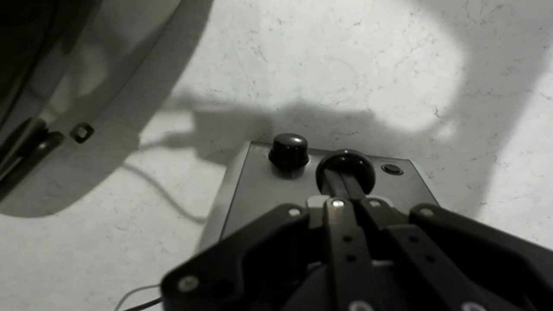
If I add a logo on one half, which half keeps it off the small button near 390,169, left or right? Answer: Left
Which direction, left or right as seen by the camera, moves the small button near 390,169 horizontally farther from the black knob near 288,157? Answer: Right
